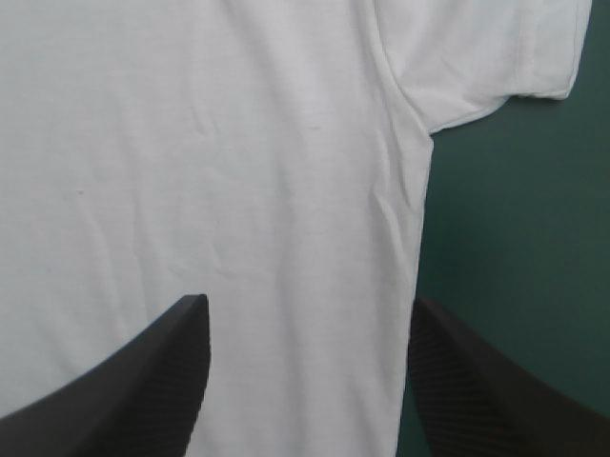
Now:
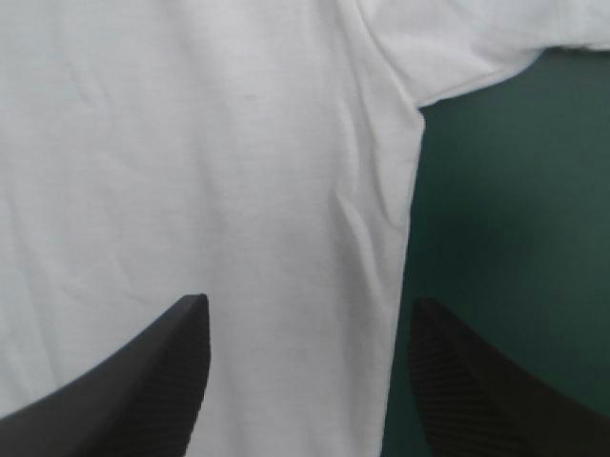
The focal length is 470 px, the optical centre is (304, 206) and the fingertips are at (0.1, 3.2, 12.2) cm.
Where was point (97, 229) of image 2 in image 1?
[199, 223]
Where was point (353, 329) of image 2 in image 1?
[384, 290]
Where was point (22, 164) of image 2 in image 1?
[148, 176]
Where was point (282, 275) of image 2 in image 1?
[334, 252]
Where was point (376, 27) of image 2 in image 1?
[402, 83]
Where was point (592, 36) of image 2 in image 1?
[536, 88]
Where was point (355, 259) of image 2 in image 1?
[386, 238]
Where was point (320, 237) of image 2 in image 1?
[362, 224]
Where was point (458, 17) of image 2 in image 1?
[454, 77]
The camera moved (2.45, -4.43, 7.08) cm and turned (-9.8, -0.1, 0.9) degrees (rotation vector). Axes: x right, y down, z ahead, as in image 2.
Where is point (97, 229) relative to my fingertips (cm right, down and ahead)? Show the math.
In image 1: (199, 223)
Lens distortion: small
Corrected for the turn = (199, 223) rotated by (9.8, 0.1, -0.9) degrees = (199, 144)
Disparity in x = 199 - 97 = 102 px
Pixels from centre = 199 - 304 = -105 px
Depth = (focal length · move right - pixels from centre · move ahead) / disparity = (470 · 2.45 - (-105) · 7.08) / 102 = (1151.5 - (-743.4)) / 102 = 1894.9 / 102 = 18.6 cm
Right of the camera = (x - centre x) · depth / focal length = (97 - 304) · 18.6 / 470 = -8.2 cm
Down from the camera = (y - centre y) · depth / focal length = (229 - 206) · 18.6 / 470 = 0.9 cm
From the fingertips = (right, down, depth) - fingertips = (-8.2, 0.9, 18.6) - (0.1, 3.2, 12.2) = (-8.3, -2.3, 6.4) cm
Between the fingers? no
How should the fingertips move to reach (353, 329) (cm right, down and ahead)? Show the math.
In image 1: (384, 290)
Lens distortion: small
Corrected for the turn = (384, 290) rotated by (9.8, 0.1, -0.9) degrees = (384, 208)
Disparity in y = 208 - 329 = -121 px
Pixels from centre = 208 - 206 = 2 px
Depth = (focal length · move down - pixels from centre · move ahead) / disparity = (470 · (-4.43) - 2 · 7.08) / (-121) = (-2082.1 - 14.16) / (-121) = -2096.26 / (-121) = 17.3 cm
Right of the camera = (x - centre x) · depth / focal length = (353 - 304) · 17.3 / 470 = 1.8 cm
Down from the camera = (y - centre y) · depth / focal length = (329 - 206) · 17.3 / 470 = 4.5 cm
From the fingertips = (right, down, depth) - fingertips = (1.8, 4.5, 17.3) - (0.1, 3.2, 12.2) = (1.7, 1.3, 5.1) cm
Between the fingers? no
